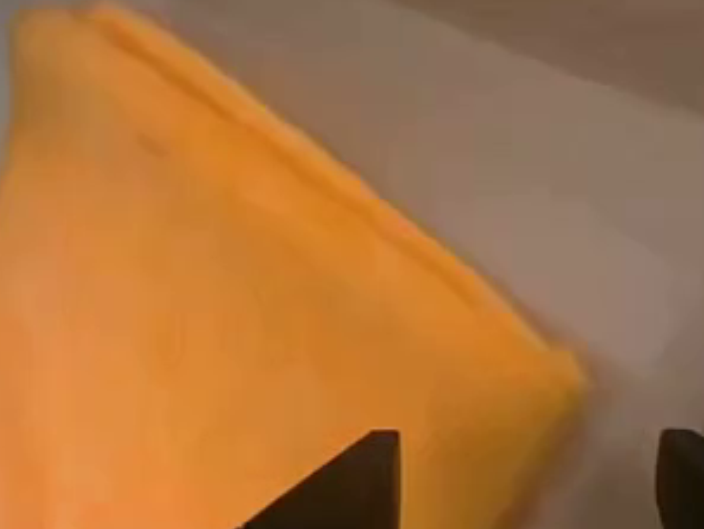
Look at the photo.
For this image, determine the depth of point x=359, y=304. Approx. 5.8 in.
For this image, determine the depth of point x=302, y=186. Approx. 6.4 in.
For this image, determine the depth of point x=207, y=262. Approx. 6.9 in.
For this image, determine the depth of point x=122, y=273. Approx. 7.6 in.
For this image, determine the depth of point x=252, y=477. Approx. 6.3 in.
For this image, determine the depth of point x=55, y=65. Approx. 8.4 in.
